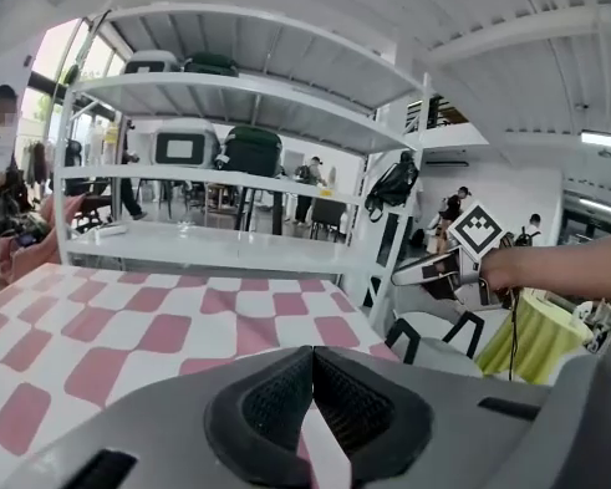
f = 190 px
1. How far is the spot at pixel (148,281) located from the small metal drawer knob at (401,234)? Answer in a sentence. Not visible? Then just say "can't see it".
can't see it
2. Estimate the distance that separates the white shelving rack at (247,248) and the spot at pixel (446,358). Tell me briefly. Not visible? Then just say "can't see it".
Close to 117.3 centimetres.
